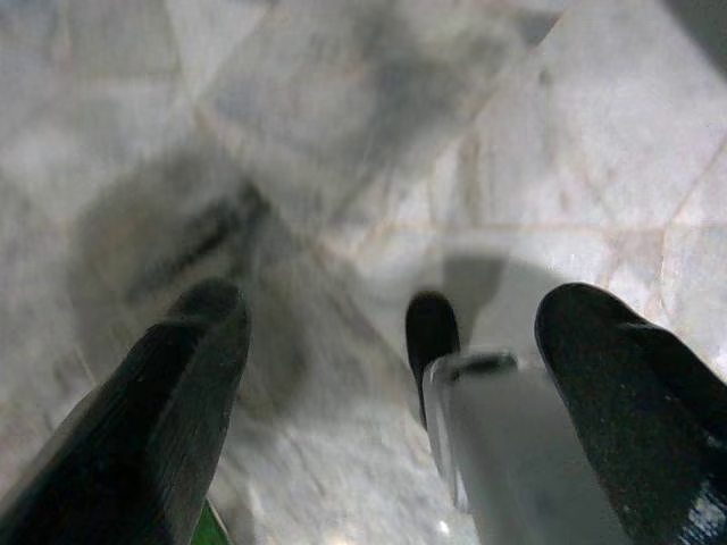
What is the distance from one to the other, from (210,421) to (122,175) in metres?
0.716

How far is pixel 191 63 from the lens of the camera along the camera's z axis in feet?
2.183

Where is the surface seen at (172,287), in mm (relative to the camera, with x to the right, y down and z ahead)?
(-285, 24, 674)

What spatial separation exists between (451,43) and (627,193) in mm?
303

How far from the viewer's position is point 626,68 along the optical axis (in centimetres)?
59.2

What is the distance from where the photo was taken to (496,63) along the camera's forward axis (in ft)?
2.002

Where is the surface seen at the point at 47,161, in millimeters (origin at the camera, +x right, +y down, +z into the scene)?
(-490, -167, 707)

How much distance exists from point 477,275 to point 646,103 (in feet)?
1.000

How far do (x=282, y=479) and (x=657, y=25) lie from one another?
776 millimetres

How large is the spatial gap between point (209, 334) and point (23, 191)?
0.824 m

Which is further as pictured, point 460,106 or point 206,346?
point 460,106

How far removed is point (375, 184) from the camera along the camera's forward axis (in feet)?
2.074

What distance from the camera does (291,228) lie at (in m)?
0.646

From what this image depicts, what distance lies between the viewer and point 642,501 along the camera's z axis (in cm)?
6.9

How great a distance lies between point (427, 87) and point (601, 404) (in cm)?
60.6

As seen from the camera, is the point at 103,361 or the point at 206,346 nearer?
the point at 206,346

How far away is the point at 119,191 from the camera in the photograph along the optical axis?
2.253 feet

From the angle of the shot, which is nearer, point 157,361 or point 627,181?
point 157,361

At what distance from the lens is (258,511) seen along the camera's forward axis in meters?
0.665

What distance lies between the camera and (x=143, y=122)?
678mm

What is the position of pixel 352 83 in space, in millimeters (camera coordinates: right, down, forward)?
(-22, -255, 632)
